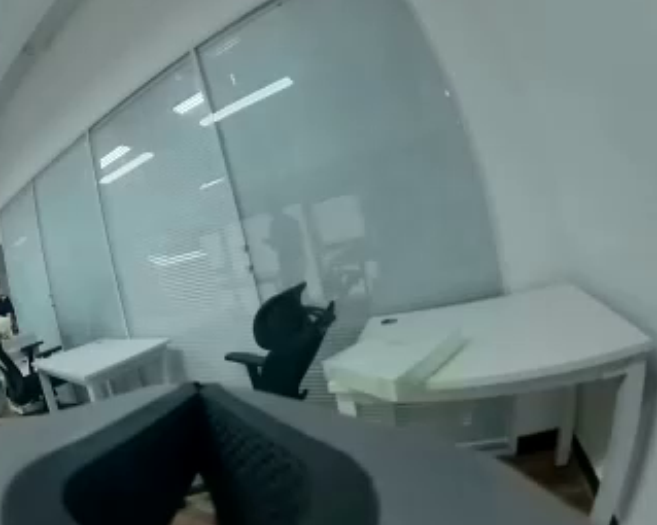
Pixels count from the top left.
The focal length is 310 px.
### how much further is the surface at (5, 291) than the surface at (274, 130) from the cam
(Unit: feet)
Roughly 3.1 feet farther from the camera.

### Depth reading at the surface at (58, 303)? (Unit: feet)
Depth: 6.5 feet.

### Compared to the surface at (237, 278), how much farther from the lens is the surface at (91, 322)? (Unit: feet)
1.1 feet.

